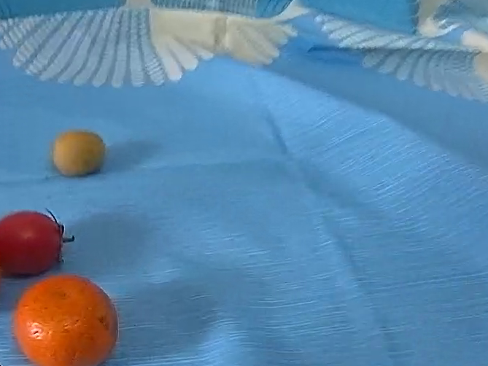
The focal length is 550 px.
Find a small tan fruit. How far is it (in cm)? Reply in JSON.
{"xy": [79, 152], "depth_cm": 27.7}
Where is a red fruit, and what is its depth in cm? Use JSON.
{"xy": [25, 241], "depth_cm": 22.1}
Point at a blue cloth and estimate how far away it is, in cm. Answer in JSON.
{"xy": [341, 229], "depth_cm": 25.8}
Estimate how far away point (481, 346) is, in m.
0.202
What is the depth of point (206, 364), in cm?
19.5
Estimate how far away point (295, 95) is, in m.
0.333
